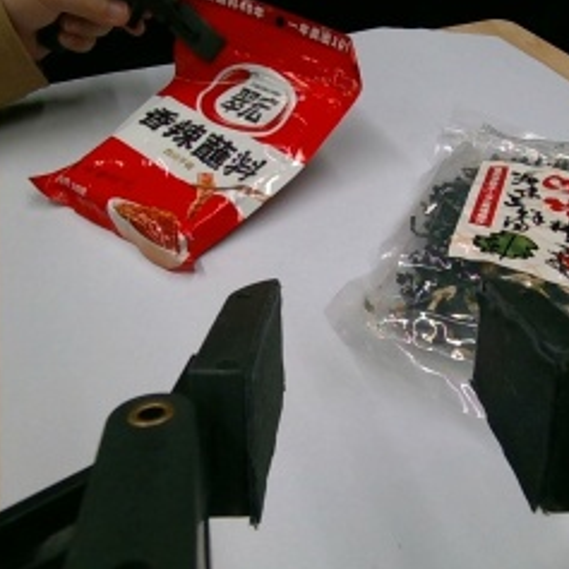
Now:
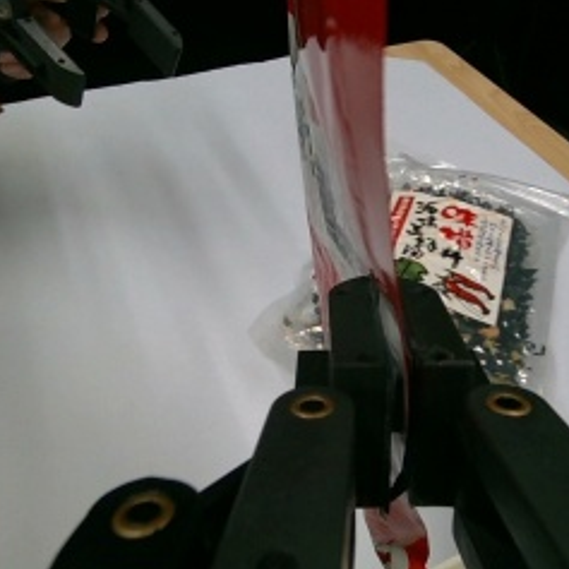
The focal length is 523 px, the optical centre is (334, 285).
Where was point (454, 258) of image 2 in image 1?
[567, 232]
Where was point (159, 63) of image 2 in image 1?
moved
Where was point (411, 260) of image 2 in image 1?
[515, 234]
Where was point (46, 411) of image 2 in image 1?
[78, 409]
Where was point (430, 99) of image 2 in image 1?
[509, 72]
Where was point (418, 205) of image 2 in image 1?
[514, 175]
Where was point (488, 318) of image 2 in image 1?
out of view
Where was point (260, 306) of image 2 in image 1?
[331, 289]
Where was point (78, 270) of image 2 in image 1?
[120, 249]
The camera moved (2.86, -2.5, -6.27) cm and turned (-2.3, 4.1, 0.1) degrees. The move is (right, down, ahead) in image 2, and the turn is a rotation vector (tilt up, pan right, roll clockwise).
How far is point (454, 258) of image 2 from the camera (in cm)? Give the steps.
In image 1: (567, 232)
Lens distortion: small
Corrected for the turn = (567, 232) rotated by (2.3, -4.1, -0.1) degrees = (524, 212)
Parallax in x = 524 - 454 = 70 px
Pixels from centre = 524 - 334 = 190 px
Depth = (focal length × move right - pixels from centre × move ahead) / parallax = (523 × 2.86 - 190 × (-6.27)) / 70 = (1495.78 - (-1191.3)) / 70 = 2687.08 / 70 = 38.4 cm
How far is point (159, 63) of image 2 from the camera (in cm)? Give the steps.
In image 1: it moved, so can't triangulate
Depth by eye ≈ 31.4 cm
